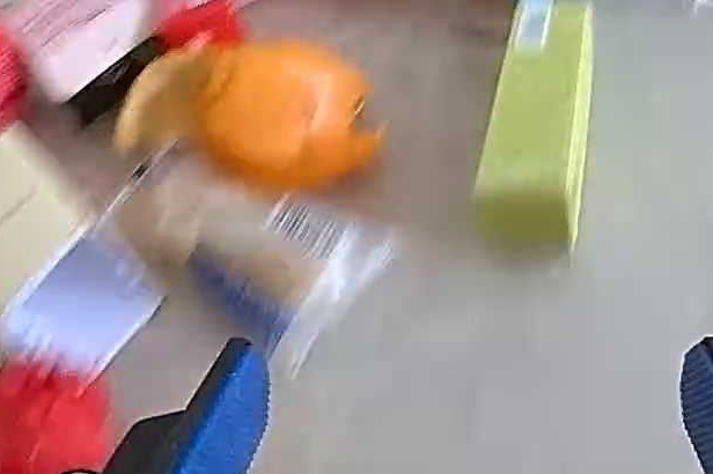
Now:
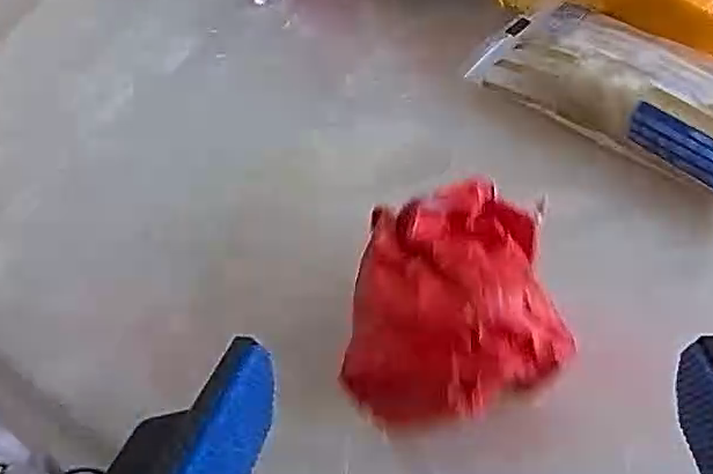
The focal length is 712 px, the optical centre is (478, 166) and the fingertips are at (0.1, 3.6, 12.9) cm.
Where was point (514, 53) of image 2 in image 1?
[127, 203]
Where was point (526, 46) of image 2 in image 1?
[135, 195]
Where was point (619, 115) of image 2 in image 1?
[181, 264]
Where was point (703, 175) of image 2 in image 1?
[241, 314]
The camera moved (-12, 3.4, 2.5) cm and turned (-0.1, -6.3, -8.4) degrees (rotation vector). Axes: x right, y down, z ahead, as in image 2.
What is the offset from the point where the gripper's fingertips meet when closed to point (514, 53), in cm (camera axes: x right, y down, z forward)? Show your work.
Match in image 1: (127, 203)
Lens distortion: too large to triangulate
Depth ~ 24.0 cm
Right of the camera = (x - centre x) * depth / focal length = (514 - 478) * 24.0 / 712 = 1.2 cm
Down from the camera = (y - centre y) * depth / focal length = (53 - 166) * 24.0 / 712 = -3.8 cm
Offset = (right, down, depth) - fingertips = (1.2, -3.8, 24.0) - (0.1, 3.6, 12.9) = (1.1, -7.4, 11.1) cm
Would closing now pinch that exact spot? no
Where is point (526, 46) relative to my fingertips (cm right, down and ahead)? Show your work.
Match in image 1: (135, 195)
Lens distortion: too large to triangulate
Depth ~ 23.9 cm
Right of the camera = (x - centre x) * depth / focal length = (526 - 478) * 23.9 / 712 = 1.6 cm
Down from the camera = (y - centre y) * depth / focal length = (46 - 166) * 23.9 / 712 = -4.0 cm
Offset = (right, down, depth) - fingertips = (1.6, -4.0, 23.9) - (0.1, 3.6, 12.9) = (1.5, -7.6, 11.0) cm
Would closing now pinch that exact spot? no
